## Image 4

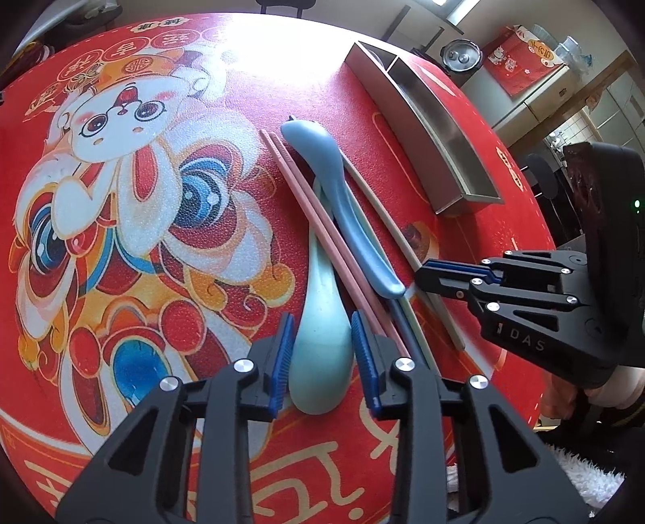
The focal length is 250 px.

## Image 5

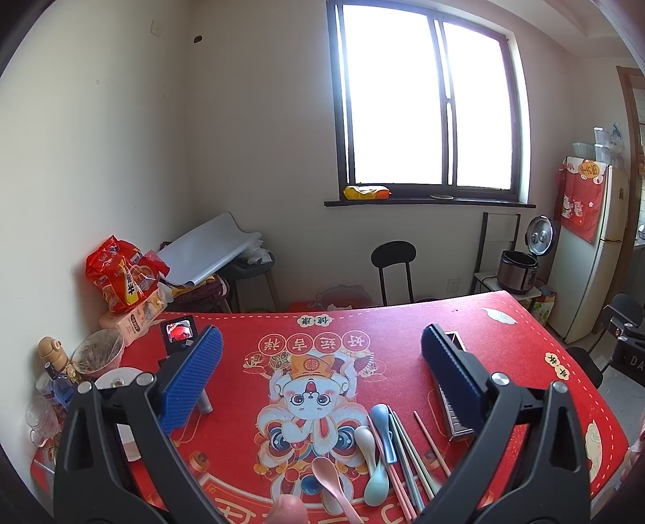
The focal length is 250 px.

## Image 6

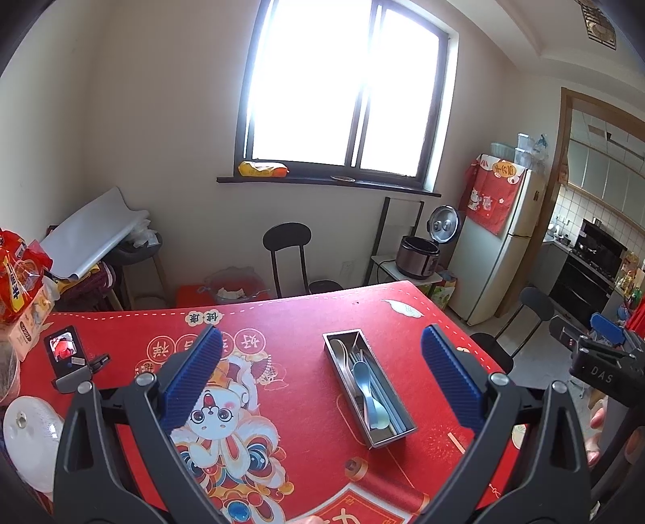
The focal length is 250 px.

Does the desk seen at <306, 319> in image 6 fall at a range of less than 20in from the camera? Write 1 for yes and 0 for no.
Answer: 0
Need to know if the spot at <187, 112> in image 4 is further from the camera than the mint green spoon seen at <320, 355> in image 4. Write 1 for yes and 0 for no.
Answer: 1
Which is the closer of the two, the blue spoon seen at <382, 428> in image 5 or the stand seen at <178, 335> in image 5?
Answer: the blue spoon
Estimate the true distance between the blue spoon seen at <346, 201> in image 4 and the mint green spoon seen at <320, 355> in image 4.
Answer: 3.8in
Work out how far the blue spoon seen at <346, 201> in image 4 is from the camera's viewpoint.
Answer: 6.2in
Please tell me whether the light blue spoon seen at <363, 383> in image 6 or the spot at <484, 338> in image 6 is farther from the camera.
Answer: the spot at <484, 338> in image 6
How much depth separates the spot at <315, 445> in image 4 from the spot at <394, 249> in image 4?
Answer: 2.7in
